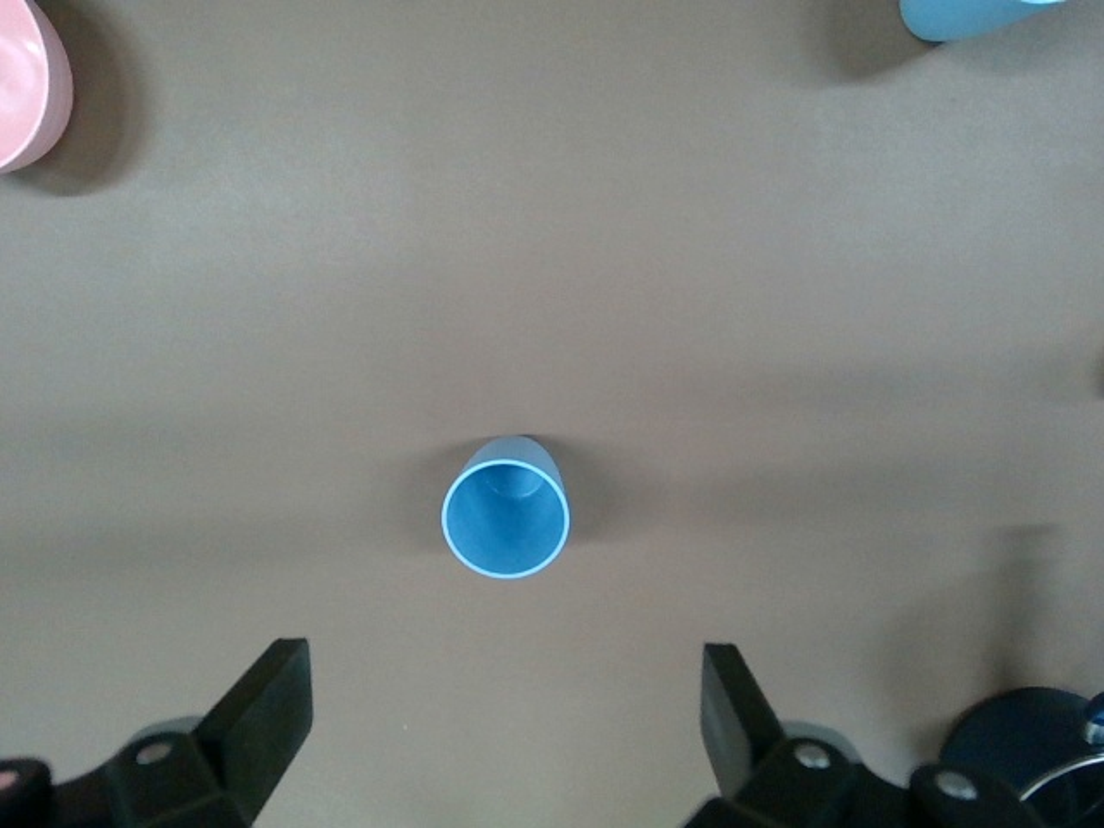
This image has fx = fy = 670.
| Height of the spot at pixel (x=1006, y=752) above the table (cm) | 5.0 |
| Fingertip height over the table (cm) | 34.7 |
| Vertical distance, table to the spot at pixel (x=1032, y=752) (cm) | 6.0 |
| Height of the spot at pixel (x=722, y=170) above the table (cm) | 0.0 |
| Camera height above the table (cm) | 49.2 |
